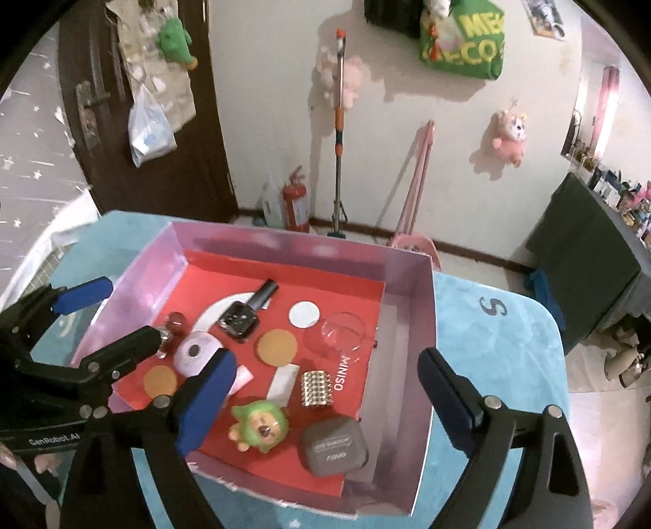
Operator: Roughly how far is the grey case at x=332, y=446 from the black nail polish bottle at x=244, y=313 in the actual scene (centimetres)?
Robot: 14.8
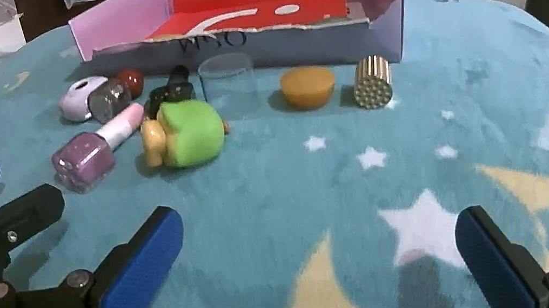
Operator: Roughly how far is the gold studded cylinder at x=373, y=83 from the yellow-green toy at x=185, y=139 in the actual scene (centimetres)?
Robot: 11.6
